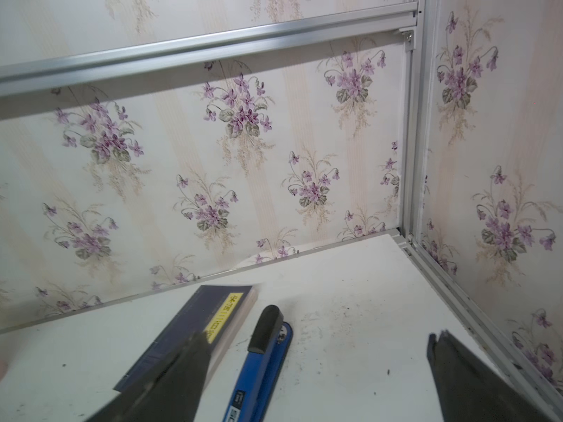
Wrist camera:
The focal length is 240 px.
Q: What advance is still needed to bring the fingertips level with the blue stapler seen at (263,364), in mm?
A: 126 millimetres
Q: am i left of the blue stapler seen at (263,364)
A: no
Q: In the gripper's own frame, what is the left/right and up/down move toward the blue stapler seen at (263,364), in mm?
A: left 66 millimetres and down 214 millimetres
